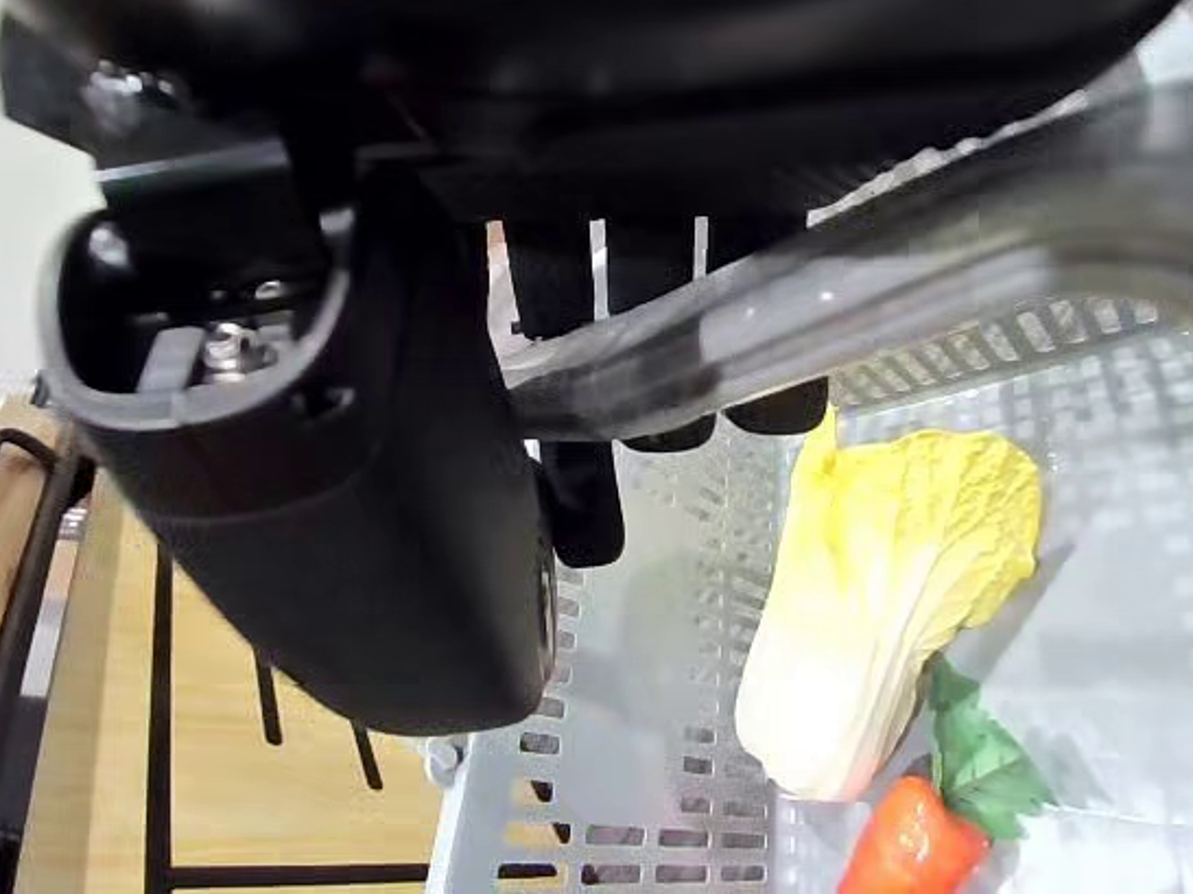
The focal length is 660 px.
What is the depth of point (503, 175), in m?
0.064
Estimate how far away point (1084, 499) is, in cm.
27.5
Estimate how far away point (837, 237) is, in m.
0.065
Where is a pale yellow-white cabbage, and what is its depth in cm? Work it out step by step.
Pixel: (888, 591)
Endpoints: (844, 798), (936, 429)
Apparent size = √((936 - 844)² + (798 - 429)²) = 380 px
True size ≈ 15.5 cm
Depth = focal length · true size / apparent size = 660 · 15.5 / 380 = 26.9 cm
